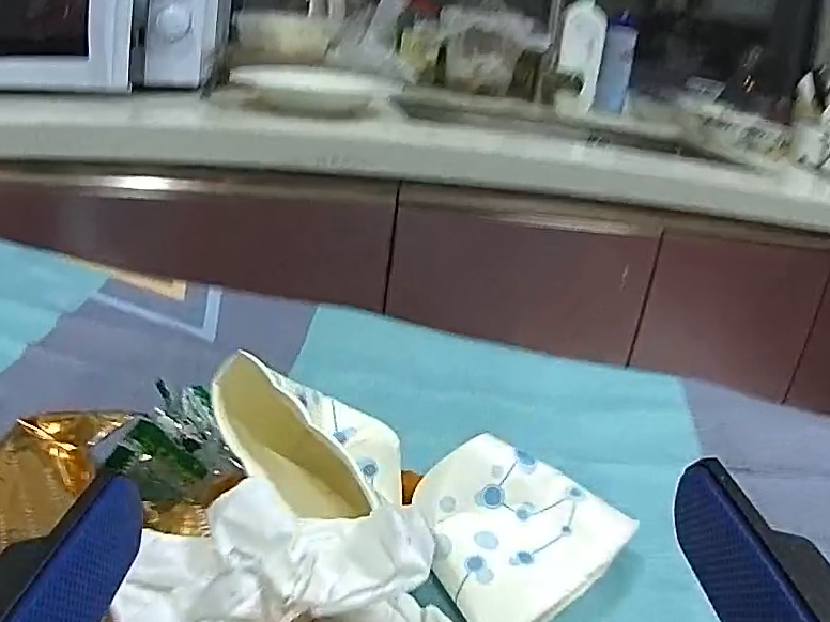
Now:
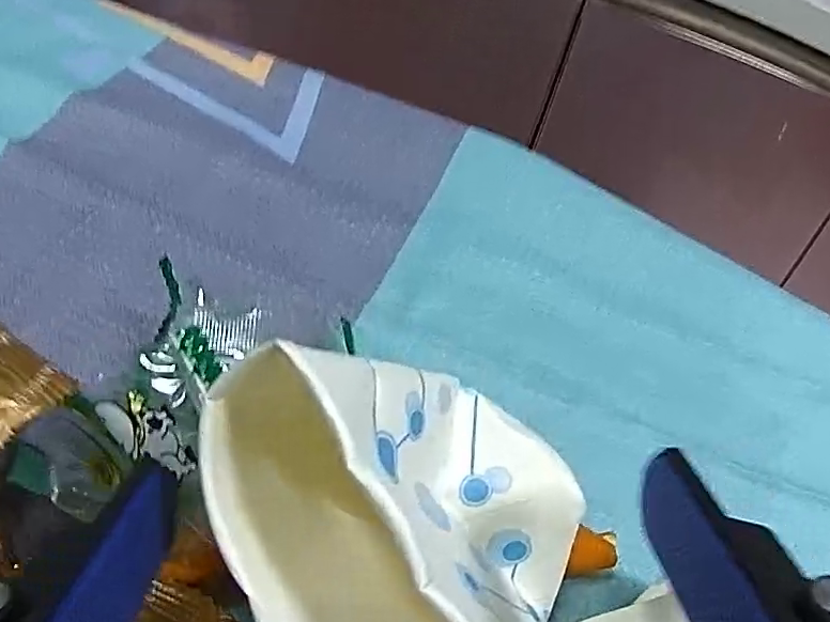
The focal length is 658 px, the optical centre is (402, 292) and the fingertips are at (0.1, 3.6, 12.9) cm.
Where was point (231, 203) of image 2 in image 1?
[182, 365]
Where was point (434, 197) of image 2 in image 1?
[304, 346]
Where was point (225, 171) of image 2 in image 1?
[172, 349]
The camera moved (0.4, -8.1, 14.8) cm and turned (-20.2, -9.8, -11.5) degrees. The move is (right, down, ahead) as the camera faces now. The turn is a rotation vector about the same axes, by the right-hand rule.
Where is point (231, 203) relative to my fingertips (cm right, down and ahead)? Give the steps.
In image 1: (182, 365)
Lens distortion: small
With the camera's turn undone = (182, 365) rotated by (20.2, 9.8, 11.5) degrees = (310, 98)
Disparity in y = 98 − 203 = -105 px
Pixels from centre = 98 − 292 = -194 px
Depth = (focal length × move down − pixels from centre × move ahead) ÷ disparity = (658 × (-8.1) − (-194) × 14.8) ÷ (-105) = (-5329.8 − (-2871.2)) ÷ (-105) = -2458.6 ÷ (-105) = 23.4 cm
Right of the camera ≈ -6.3 cm
Down from the camera ≈ -3.3 cm
From the fingertips = (right, down, depth) − fingertips = (-6.3, -3.3, 23.4) − (0.1, 3.6, 12.9) = (-6.4, -6.9, 10.5) cm
Between the fingers? no
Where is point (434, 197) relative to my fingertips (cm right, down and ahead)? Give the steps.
In image 1: (304, 346)
Lens distortion: small
With the camera's turn undone = (304, 346) rotated by (20.2, 9.8, 11.5) degrees = (431, 101)
Disparity in y = 101 − 197 = -96 px
Pixels from centre = 101 − 292 = -191 px
Depth = (focal length × move down − pixels from centre × move ahead) ÷ disparity = (658 × (-8.1) − (-191) × 14.8) ÷ (-96) = (-5329.8 − (-2826.8)) ÷ (-96) = -2503 ÷ (-96) = 26.1 cm
Right of the camera = (x − centre x) × depth ÷ focal length = (434 − 402) × 26.1 ÷ 658 = 1.3 cm
Down from the camera = (y − centre y) × depth ÷ focal length = (197 − 292) × 26.1 ÷ 658 = -3.8 cm
From the fingertips = (right, down, depth) − fingertips = (1.3, -3.8, 26.1) − (0.1, 3.6, 12.9) = (1.2, -7.4, 13.2) cm
Between the fingers? no
